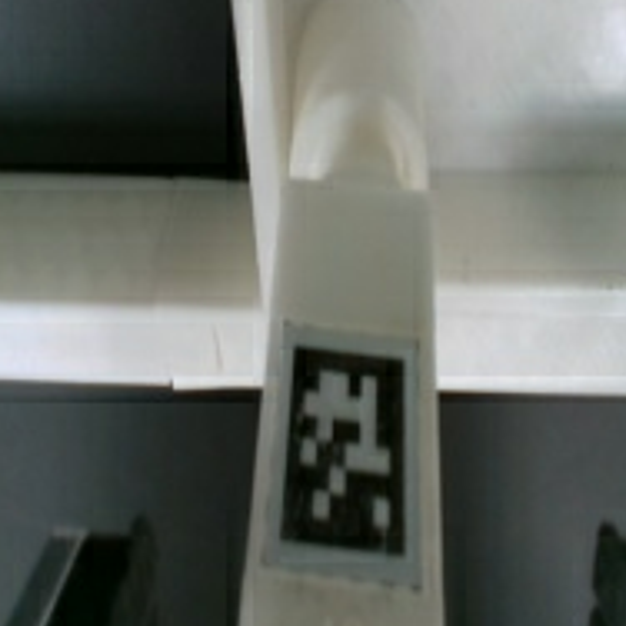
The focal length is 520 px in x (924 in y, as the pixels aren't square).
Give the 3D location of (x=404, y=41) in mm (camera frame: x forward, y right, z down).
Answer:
(130, 23, -38)

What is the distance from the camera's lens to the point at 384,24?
5.04 inches

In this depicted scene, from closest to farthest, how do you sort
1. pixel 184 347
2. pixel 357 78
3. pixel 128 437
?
pixel 357 78, pixel 184 347, pixel 128 437

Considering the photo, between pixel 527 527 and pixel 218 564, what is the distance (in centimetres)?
15.9

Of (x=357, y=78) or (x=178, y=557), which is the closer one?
(x=357, y=78)

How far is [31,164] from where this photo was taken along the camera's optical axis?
0.565 feet

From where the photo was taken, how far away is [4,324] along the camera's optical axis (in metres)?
0.161

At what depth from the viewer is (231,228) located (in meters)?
0.165

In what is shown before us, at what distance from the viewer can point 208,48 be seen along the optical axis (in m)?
0.148

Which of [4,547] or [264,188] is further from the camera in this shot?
[4,547]

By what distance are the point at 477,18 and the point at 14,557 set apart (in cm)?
28.3

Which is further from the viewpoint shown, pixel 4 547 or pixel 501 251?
pixel 4 547

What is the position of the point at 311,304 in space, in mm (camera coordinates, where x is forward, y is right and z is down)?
(100, 0, -1)

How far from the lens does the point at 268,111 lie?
0.120m

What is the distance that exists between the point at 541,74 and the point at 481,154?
0.068 ft

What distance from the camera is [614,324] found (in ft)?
0.476

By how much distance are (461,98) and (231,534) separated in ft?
0.589

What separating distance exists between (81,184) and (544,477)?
7.85 inches

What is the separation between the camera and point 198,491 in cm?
25.5

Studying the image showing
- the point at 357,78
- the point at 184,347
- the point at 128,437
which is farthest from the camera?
the point at 128,437

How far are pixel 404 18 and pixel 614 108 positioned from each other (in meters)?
0.064

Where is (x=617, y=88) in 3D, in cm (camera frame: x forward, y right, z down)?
(14.2, 8.5, -3.5)

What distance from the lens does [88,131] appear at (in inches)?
6.47
